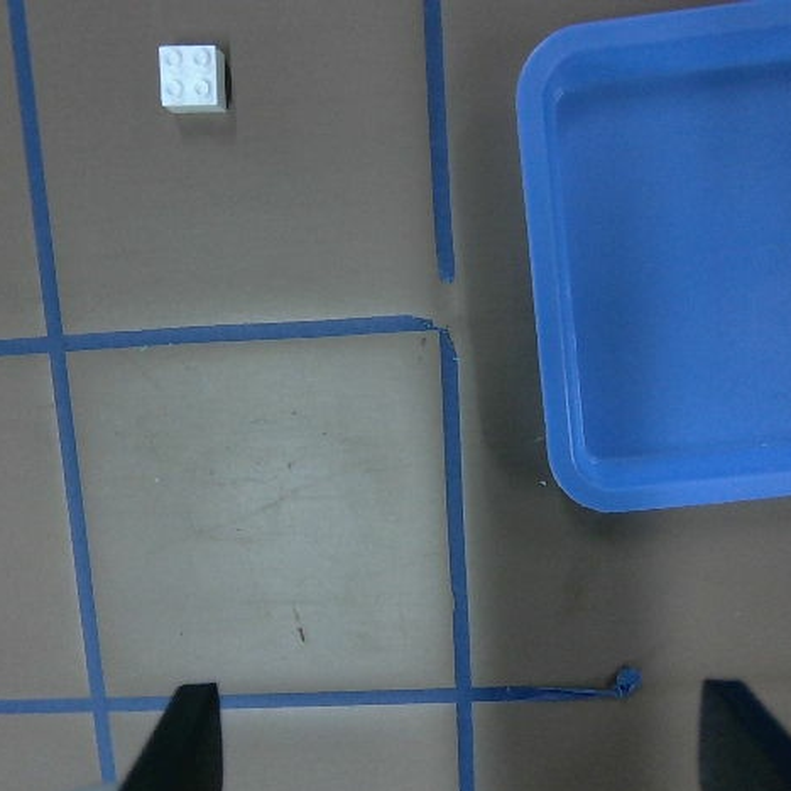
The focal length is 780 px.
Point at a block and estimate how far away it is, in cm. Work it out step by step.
Position in the image: (190, 68)
Endpoints: (192, 46), (192, 112)
Span in pixels = 112 - 46 = 66 px
True span ~ 3.6 cm
Depth = focal length * true span / span in pixels = 780 * 3.6 / 66 = 42.5 cm
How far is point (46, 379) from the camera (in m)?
0.488
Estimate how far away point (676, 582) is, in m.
0.486
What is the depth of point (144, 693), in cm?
51.8
